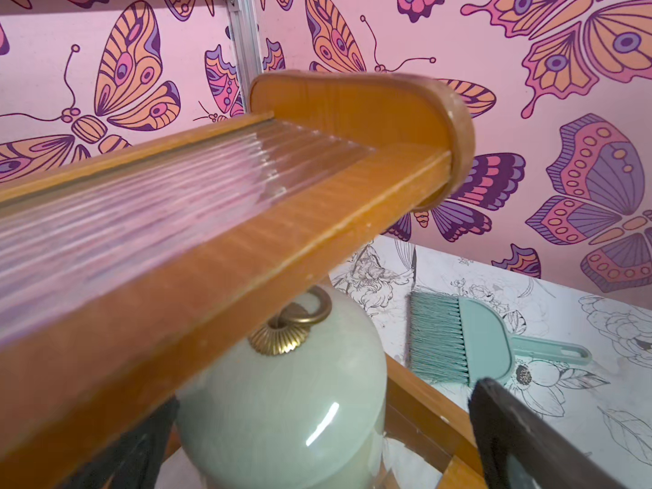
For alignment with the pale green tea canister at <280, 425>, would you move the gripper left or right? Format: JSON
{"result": "left"}

